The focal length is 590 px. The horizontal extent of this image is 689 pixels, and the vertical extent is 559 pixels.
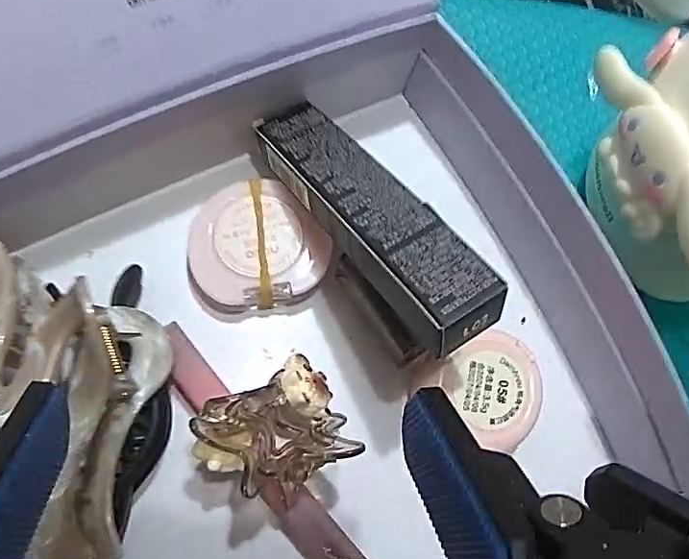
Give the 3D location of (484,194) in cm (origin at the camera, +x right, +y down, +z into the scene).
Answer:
(6.2, -3.6, 25.1)

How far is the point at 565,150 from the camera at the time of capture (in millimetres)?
283

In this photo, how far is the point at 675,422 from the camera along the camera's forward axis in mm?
194

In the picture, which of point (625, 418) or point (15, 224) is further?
point (625, 418)

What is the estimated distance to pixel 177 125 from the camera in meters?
0.198

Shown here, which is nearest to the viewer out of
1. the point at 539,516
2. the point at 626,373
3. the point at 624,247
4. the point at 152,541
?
the point at 539,516

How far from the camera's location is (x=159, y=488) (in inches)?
7.78

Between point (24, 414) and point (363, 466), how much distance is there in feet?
0.472

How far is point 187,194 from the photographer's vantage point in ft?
0.770

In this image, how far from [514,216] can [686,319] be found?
0.392 feet

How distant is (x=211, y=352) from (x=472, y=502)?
0.486 ft

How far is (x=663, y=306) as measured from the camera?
0.267 m

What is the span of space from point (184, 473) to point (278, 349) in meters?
0.058

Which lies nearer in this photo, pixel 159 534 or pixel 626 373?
pixel 159 534

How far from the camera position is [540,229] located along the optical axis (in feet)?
0.750

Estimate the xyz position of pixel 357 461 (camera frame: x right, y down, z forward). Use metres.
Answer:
(0.007, 0.068, 0.215)

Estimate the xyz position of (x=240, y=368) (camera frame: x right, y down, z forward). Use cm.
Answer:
(-3.8, 3.4, 21.7)

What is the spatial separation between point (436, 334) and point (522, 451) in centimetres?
9.4

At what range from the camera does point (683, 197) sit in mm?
182

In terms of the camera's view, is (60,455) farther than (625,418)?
No

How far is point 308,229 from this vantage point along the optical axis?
0.226 m

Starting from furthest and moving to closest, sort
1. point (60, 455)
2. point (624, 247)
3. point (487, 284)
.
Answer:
1. point (624, 247)
2. point (487, 284)
3. point (60, 455)

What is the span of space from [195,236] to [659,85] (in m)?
0.193
